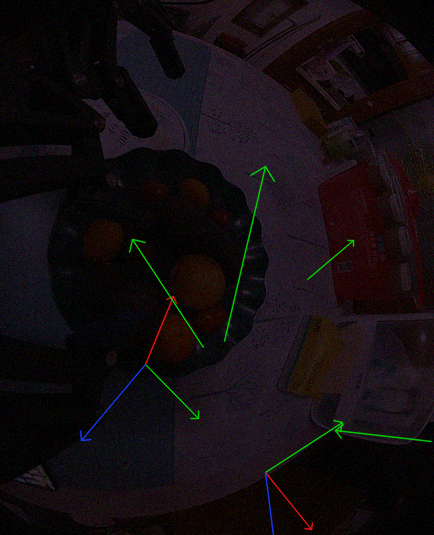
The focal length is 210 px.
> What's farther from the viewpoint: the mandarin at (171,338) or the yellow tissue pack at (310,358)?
The yellow tissue pack
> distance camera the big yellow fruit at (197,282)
0.175 m
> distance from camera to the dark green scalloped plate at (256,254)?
0.252 m
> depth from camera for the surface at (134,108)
0.084 m
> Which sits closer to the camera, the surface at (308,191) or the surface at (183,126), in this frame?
The surface at (183,126)
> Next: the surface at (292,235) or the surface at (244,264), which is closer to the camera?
The surface at (244,264)
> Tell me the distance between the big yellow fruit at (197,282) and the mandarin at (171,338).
0.054 m
